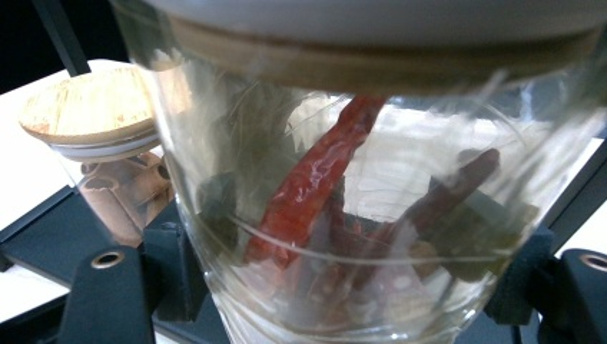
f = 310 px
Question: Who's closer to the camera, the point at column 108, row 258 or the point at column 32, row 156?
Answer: The point at column 108, row 258.

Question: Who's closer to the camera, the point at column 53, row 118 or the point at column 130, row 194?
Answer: The point at column 53, row 118.

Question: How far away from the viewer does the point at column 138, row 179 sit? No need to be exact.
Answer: 0.15 m.

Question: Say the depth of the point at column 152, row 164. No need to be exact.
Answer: 0.15 m.

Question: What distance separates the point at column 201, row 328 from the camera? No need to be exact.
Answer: 0.14 m.

